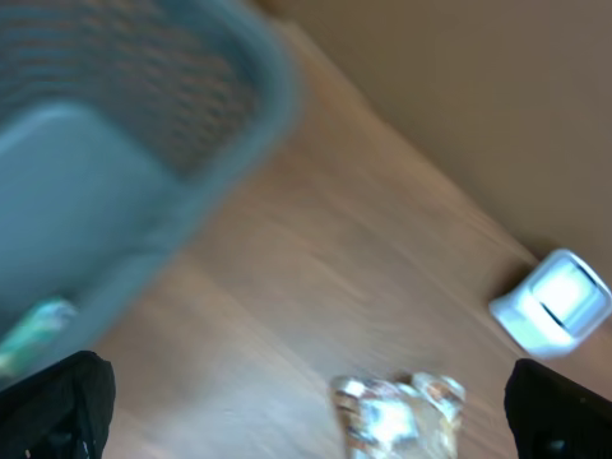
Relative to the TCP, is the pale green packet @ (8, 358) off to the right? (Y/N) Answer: N
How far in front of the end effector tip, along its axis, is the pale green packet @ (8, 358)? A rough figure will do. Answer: 22 cm
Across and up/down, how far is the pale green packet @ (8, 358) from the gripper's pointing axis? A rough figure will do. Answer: left by 28 cm / down by 21 cm
